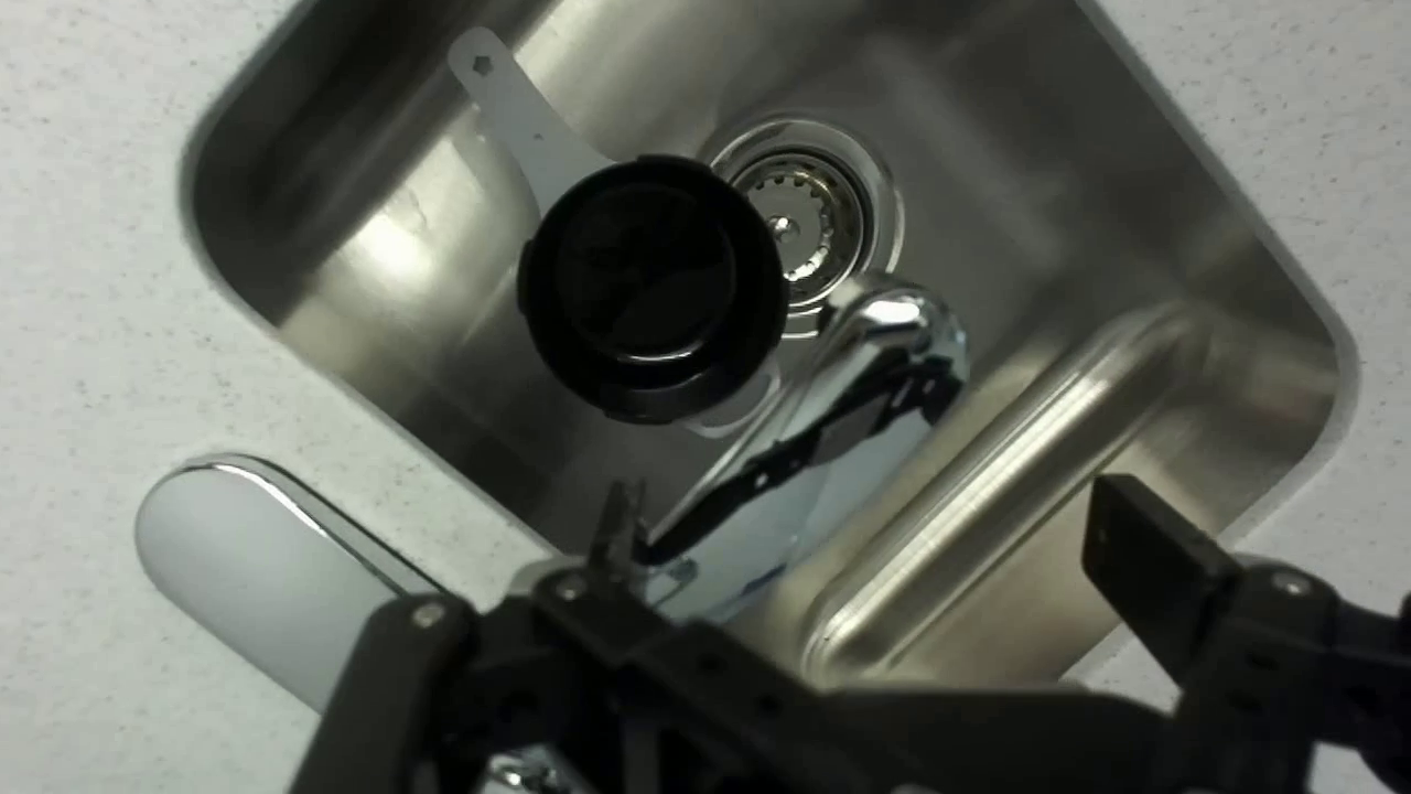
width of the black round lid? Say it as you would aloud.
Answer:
one hundred twelve millimetres
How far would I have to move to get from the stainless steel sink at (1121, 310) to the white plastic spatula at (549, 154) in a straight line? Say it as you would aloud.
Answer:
three hundred eight millimetres
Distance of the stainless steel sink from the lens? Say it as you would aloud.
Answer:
four hundred thirty-three millimetres
